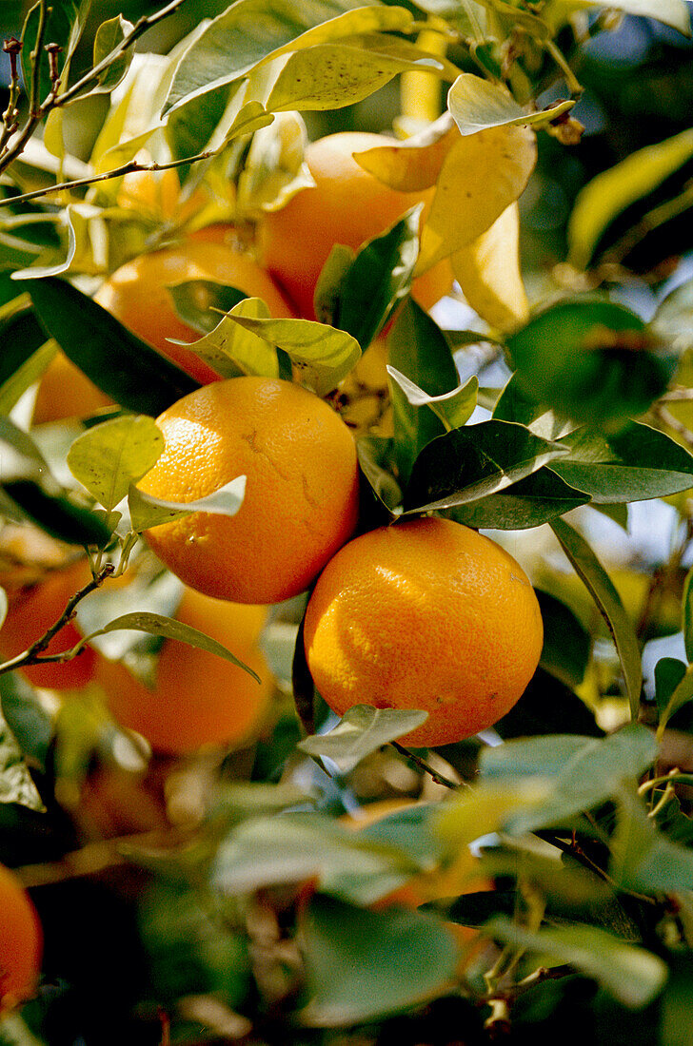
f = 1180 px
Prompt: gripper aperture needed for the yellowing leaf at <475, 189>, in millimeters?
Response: 29 millimeters.

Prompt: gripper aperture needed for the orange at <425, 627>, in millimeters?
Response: 76 millimeters.

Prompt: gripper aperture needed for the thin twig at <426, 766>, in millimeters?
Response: 3 millimeters.

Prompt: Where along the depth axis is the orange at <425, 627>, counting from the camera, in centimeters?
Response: 36.9 centimeters.

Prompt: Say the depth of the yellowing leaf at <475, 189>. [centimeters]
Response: 44.3 centimeters.

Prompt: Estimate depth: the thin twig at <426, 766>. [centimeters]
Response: 37.5 centimeters.

